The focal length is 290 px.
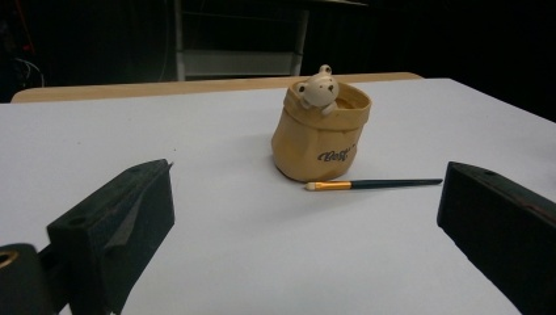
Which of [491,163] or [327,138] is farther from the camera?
[491,163]

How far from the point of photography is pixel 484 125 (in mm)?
447

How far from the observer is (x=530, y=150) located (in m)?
0.394

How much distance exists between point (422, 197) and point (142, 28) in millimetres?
1643

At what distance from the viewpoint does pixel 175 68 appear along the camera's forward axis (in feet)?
5.299

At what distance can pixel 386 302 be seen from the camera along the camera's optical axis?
18.0 cm

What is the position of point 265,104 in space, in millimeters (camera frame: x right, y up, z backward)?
(-19, 76, -404)

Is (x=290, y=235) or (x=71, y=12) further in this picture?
(x=71, y=12)

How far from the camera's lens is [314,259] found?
7.89 inches

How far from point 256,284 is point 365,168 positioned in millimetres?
177

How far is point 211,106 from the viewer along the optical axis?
37.7cm

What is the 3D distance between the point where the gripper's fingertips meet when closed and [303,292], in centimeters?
10.1

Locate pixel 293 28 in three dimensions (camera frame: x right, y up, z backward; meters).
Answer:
(0.090, 0.814, -1.783)

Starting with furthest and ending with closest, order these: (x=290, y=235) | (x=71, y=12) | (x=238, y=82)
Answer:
1. (x=71, y=12)
2. (x=238, y=82)
3. (x=290, y=235)

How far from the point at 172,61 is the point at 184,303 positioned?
1654 mm

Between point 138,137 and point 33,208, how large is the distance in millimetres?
113

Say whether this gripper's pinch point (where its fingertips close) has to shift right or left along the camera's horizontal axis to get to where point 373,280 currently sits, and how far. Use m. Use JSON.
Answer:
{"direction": "right", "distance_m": 0.055}

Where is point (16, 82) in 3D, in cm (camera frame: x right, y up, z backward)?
(-125.0, 36.2, -134.9)

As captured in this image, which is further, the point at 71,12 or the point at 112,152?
the point at 71,12

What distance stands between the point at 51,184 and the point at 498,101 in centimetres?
72.2

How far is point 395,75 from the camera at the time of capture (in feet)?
2.252

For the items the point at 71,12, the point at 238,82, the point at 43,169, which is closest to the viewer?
the point at 43,169

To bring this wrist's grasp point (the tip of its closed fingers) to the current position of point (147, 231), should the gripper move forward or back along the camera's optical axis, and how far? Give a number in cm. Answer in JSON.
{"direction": "back", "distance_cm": 3.7}

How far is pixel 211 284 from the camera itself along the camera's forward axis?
0.175 meters

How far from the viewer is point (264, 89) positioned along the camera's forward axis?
0.450 m

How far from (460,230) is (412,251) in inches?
5.98

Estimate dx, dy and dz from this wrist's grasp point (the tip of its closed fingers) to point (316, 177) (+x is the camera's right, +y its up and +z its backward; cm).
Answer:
(2.6, -1.1, -15.0)
